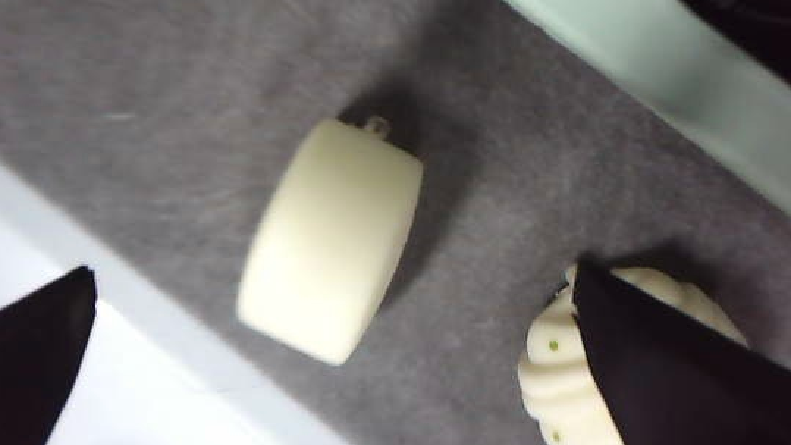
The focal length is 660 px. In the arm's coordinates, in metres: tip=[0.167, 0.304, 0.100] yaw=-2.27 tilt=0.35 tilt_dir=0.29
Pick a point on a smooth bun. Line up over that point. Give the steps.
Smooth bun: at (333, 238)
Where the gripper would land: (385, 220)
Gap right in the picture ≈ -0.012 m
Gap up in the picture ≈ -0.005 m
Picture right, in the arm's axes = (cos(yaw), sin(yaw)) = (cos(-2.27), sin(-2.27)) = (-0.644, -0.765)
Picture up, in the arm's axes = (-sin(yaw), cos(yaw)) = (0.765, -0.644)
Move = gap right × picture right + gap up × picture up = -0.012 × (-0.644, -0.765) + (-0.005) × (0.765, -0.644) = (0.004, 0.012) m
Goal = tip + move = (0.167, 0.304) + (0.004, 0.012) = (0.171, 0.316) m
Length of the move = √(0.004² + 0.012²) = 0.013 m
Lined up to begin with (within 0.02 m)? 0.013 < 0.02, so yes
